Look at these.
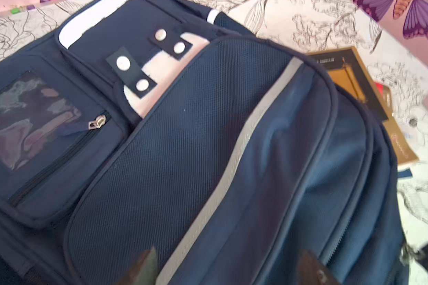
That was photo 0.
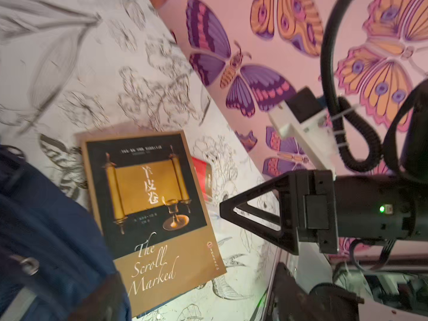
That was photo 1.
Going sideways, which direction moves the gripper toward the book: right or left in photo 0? right
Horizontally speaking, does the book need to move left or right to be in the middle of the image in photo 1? right
